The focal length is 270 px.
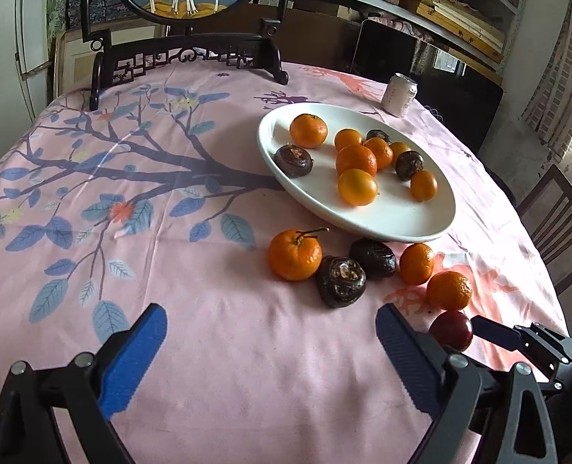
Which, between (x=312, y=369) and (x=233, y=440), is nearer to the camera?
(x=233, y=440)

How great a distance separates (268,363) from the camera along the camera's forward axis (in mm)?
162

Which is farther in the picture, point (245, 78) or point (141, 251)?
point (245, 78)

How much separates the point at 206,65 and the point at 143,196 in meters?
0.428

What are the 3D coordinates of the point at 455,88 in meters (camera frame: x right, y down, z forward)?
(0.918, -0.755, 1.057)

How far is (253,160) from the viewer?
0.292 meters

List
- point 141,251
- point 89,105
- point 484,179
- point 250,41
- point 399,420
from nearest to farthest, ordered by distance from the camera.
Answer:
point 399,420 → point 141,251 → point 89,105 → point 484,179 → point 250,41

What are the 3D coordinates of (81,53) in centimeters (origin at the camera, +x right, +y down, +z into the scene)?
(-97.0, -86.9, 76.8)

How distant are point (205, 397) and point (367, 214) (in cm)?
22.2

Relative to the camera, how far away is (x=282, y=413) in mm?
141

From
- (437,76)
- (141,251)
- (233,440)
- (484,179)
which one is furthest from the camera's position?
(437,76)

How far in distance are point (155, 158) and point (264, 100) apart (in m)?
0.223

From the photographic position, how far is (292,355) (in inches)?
6.64

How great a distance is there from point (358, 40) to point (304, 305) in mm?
1267

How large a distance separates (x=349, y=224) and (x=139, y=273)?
0.169 m

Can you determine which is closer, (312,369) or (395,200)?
(312,369)

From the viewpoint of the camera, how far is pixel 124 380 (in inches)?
2.61

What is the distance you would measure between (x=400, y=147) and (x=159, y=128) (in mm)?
324

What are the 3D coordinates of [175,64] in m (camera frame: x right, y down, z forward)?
(-0.243, -0.379, 0.474)

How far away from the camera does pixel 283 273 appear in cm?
19.6

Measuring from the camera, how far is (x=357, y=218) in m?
0.258

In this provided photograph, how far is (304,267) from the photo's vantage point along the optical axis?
19.1 centimetres

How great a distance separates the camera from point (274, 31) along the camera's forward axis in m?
0.459
